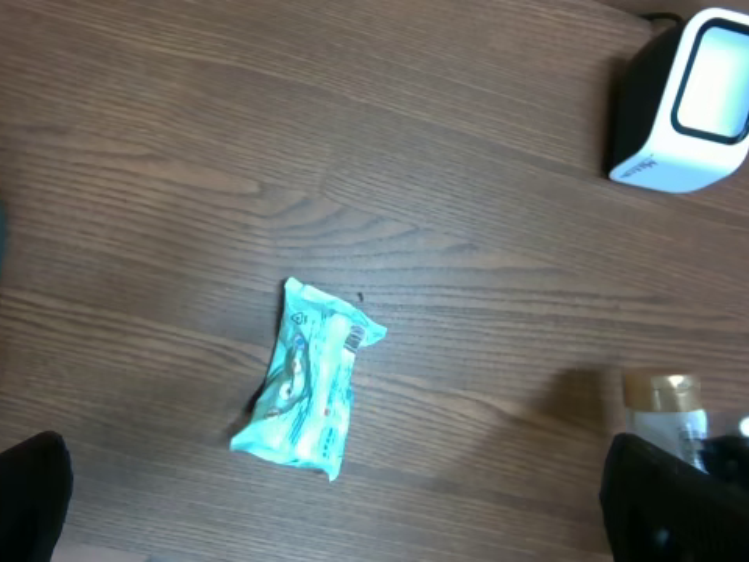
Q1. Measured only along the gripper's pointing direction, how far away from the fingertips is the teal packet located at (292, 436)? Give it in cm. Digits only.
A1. 19.5

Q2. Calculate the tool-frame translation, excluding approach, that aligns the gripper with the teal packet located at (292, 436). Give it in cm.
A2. left 2.5, down 17.6

